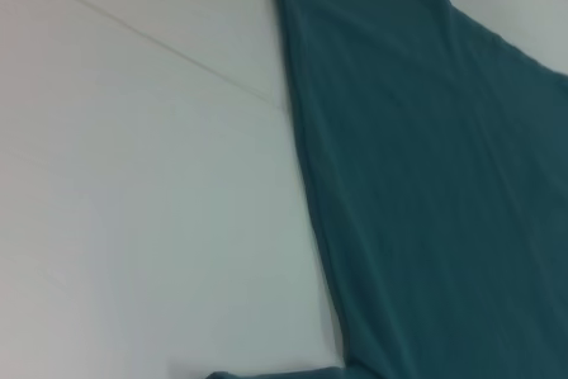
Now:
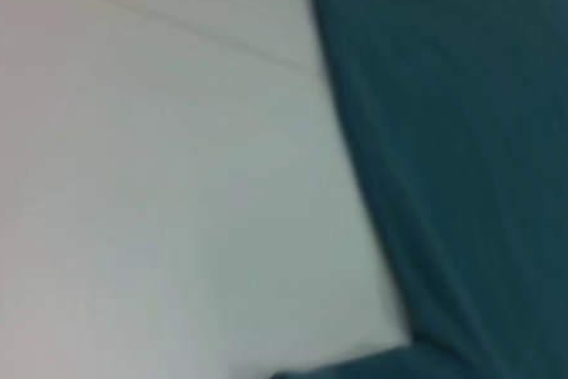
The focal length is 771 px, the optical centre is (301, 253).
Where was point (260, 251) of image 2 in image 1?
[208, 259]
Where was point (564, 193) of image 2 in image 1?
[496, 249]
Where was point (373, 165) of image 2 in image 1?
[323, 196]
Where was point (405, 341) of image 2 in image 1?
[338, 363]
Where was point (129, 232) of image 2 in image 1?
[83, 222]
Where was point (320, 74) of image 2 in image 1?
[280, 105]
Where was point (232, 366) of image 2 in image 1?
[170, 364]
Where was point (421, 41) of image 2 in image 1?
[377, 91]
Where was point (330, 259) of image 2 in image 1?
[274, 276]
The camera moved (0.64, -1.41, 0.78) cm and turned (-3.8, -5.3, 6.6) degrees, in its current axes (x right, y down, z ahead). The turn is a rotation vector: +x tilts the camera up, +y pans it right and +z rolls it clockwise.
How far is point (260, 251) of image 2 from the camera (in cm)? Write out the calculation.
In image 1: (208, 259)
Lens distortion: small
With the camera's turn undone = (208, 259) rotated by (3.8, 5.3, -6.6) degrees = (278, 215)
Parallax in y = 215 - 251 = -36 px
Pixels from centre = 215 - 253 = -38 px
Depth = (focal length * move down - pixels from centre * move ahead) / parallax = (771 * (-1.41) - (-38) * 0.78) / (-36) = (-1087.11 - (-29.64)) / (-36) = -1057.47 / (-36) = 29.4 cm
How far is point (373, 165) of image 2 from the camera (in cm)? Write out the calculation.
In image 1: (323, 196)
Lens distortion: small
With the camera's turn undone = (323, 196) rotated by (3.8, 5.3, -6.6) degrees = (385, 137)
Parallax in y = 137 - 165 = -28 px
Pixels from centre = 137 - 253 = -116 px
Depth = (focal length * move down - pixels from centre * move ahead) / parallax = (771 * (-1.41) - (-116) * 0.78) / (-28) = (-1087.11 - (-90.48)) / (-28) = -996.63 / (-28) = 35.6 cm
